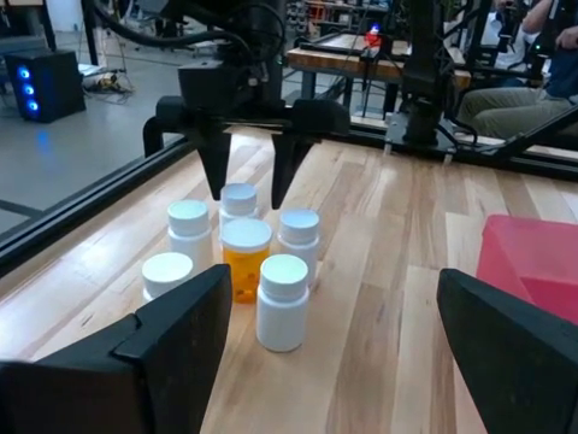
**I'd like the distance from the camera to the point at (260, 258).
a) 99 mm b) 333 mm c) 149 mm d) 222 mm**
b) 333 mm

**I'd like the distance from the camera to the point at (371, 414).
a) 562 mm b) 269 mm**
b) 269 mm

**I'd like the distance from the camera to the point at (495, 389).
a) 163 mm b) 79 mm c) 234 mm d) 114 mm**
b) 79 mm

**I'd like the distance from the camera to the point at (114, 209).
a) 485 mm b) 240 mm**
a) 485 mm

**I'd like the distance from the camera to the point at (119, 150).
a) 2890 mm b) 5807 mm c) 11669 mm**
a) 2890 mm

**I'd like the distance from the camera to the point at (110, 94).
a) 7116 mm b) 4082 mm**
b) 4082 mm

